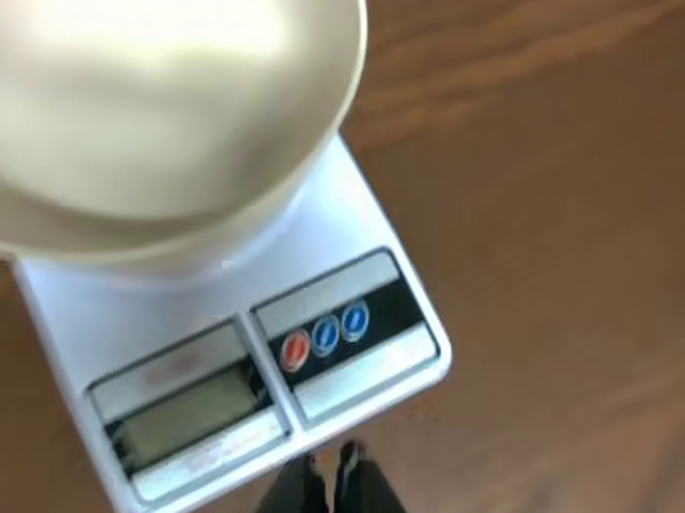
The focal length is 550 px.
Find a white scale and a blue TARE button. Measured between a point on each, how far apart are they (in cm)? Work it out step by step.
White scale: pixel (226, 364), depth ≈ 22.8 cm
Blue TARE button: pixel (355, 314), depth ≈ 23.8 cm
Gap in the image plane ≈ 5.7 cm
Depth gap = 23.8 - 22.8 = 1.0 cm
Distance = sqrt(gap in the image plane^2 + depth gap^2) = sqrt(5.7^2 + 1.0^2) = 5.8 cm
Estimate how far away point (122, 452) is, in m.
0.217
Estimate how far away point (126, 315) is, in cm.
22.7
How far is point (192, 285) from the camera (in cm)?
23.2
